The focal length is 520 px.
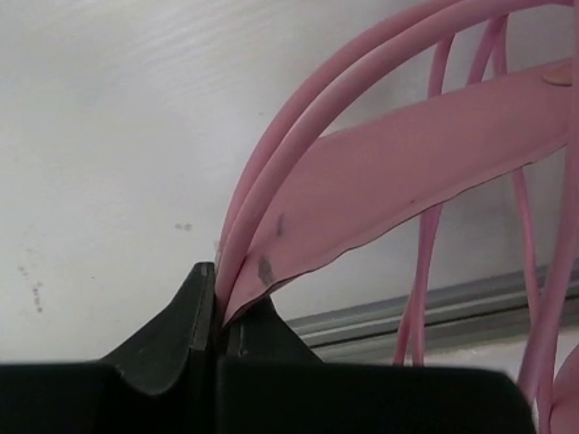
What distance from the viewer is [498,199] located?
24.9cm

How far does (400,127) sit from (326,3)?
10.8cm

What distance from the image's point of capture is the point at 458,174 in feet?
0.35

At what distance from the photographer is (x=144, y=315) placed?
323mm

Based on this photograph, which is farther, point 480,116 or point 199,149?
point 199,149

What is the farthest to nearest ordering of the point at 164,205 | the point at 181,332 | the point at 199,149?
1. the point at 164,205
2. the point at 199,149
3. the point at 181,332

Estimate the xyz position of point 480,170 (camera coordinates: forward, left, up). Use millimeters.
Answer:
(106, -38, 9)

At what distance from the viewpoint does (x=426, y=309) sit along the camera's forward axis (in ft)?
0.96

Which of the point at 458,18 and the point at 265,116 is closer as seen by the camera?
the point at 458,18

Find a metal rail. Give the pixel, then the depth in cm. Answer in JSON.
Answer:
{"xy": [486, 301], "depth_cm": 28.5}

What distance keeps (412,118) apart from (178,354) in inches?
2.88

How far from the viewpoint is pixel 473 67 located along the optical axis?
8.28 inches

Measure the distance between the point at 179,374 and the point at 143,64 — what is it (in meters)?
0.18

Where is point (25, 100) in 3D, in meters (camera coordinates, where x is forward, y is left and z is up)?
(0.239, 0.128, 0.057)

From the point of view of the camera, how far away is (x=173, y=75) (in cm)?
22.6

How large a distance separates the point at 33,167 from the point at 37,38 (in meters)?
0.07

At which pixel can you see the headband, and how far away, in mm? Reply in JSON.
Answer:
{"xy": [408, 170], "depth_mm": 109}

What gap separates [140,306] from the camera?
0.32 m

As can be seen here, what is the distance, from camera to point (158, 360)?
0.261ft
